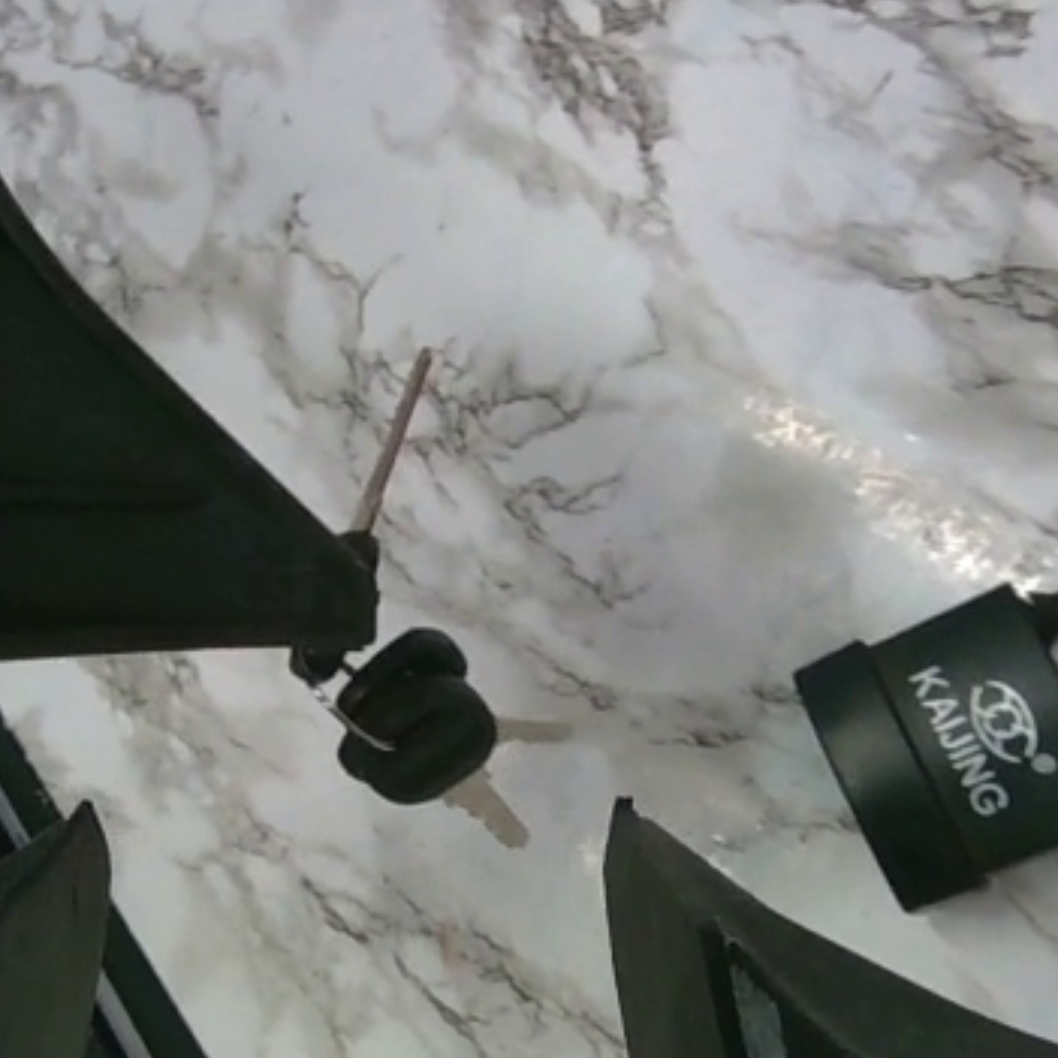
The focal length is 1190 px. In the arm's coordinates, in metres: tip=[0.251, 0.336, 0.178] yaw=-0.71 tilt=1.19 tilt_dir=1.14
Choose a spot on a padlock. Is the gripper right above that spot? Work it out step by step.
Padlock: pixel (969, 755)
Where the gripper would land: (767, 904)
Error right in the image ≈ 0.052 m
Error up in the image ≈ 0.026 m
Image right, in the arm's axes = (cos(yaw), sin(yaw)) = (cos(-0.71), sin(-0.71)) = (0.758, -0.652)
Image up, in the arm's axes = (-sin(yaw), cos(yaw)) = (0.652, 0.758)
Move = error right × image right + error up × image up = 0.052 × (0.758, -0.652) + 0.026 × (0.652, 0.758) = (0.056, -0.014) m
Target = tip + move = (0.251, 0.336) + (0.056, -0.014) = (0.307, 0.322) m
Distance to move = √(0.056² + (-0.014)²) = 0.058 m
Lined up (within 0.02 m)? 0.058 ≥ 0.02, so no
